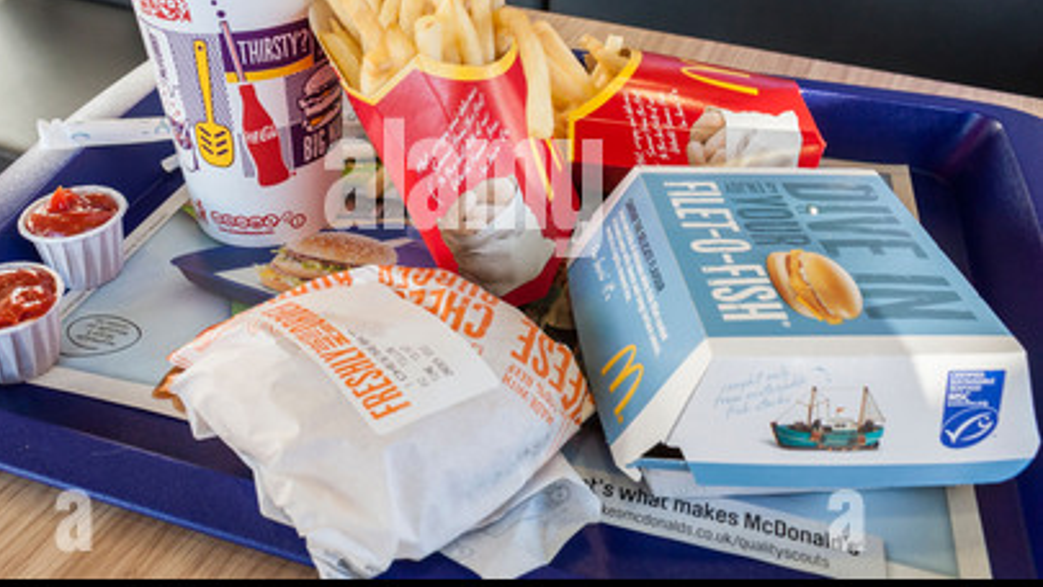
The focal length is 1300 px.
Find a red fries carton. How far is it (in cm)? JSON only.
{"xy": [475, 171], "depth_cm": 47.2}
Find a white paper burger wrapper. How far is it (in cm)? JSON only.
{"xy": [397, 420], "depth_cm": 40.2}
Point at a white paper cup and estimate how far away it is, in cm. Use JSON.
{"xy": [238, 39], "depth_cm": 48.8}
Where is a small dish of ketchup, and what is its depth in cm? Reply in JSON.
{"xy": [6, 320], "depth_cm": 46.3}
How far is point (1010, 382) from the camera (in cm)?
40.6
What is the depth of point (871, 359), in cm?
39.7
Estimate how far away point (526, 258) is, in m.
0.48
